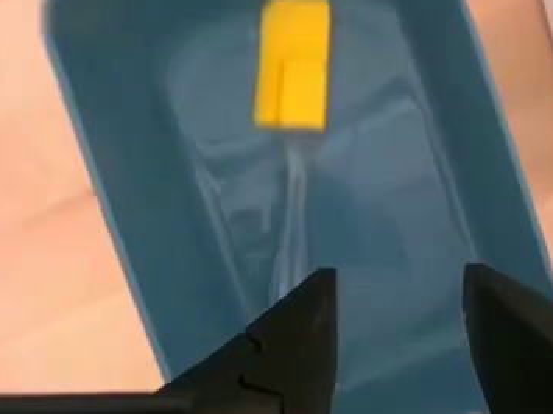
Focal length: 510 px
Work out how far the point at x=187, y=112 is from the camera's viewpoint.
22.7 cm
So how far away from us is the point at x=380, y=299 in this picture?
22.6 cm
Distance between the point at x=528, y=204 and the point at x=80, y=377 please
20.6 cm
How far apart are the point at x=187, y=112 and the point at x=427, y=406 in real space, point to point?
16.8 cm
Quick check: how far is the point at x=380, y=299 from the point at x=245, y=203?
7.5 cm
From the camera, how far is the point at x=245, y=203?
22.7 cm
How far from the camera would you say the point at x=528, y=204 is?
18.0 cm
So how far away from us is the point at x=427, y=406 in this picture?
22.1 cm
